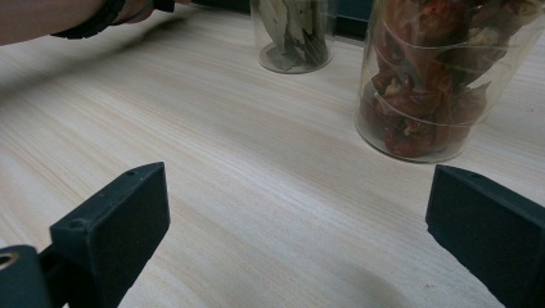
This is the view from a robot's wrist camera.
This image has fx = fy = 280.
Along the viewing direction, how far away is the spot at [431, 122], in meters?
0.13 meters

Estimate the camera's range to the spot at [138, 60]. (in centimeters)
26 centimeters

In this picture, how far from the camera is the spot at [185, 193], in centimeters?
15 centimeters

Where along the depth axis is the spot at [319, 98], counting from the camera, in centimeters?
20 centimeters

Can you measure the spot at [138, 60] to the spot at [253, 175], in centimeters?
18 centimeters

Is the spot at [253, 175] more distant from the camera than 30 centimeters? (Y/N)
N

